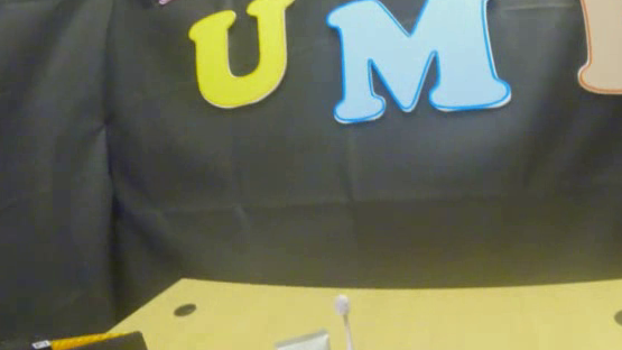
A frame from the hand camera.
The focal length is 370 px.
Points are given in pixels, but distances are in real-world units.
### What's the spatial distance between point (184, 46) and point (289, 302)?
About 83.6 centimeters.

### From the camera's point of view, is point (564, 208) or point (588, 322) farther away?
Point (564, 208).

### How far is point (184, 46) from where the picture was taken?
About 96.3 centimeters.

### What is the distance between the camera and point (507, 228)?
About 59.3 centimeters.

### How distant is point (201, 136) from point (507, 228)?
About 79.2 centimeters.

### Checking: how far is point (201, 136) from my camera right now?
About 95.2 centimeters.

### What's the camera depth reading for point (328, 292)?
About 69.9 centimeters.

